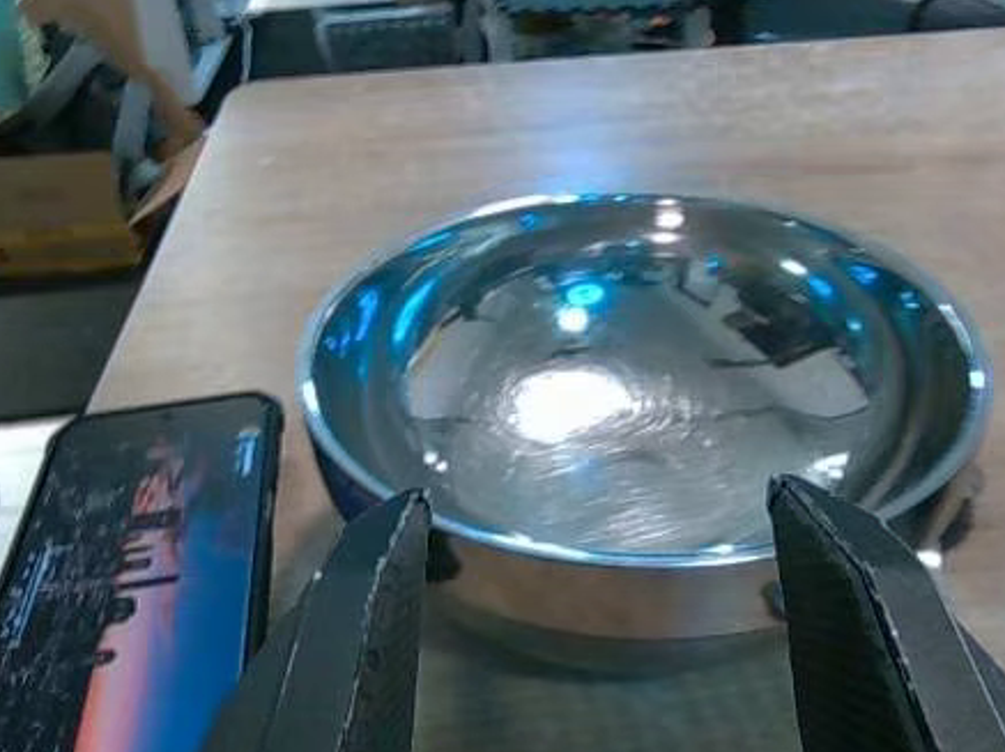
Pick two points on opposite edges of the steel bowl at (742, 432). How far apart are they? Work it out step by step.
True span ≈ 16.1 cm
Opposite edges: (309, 432), (983, 432)
Span in the image = 983 - 309 = 674 px
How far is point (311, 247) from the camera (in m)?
0.450
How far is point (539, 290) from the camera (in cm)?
31.4
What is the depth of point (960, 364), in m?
0.243
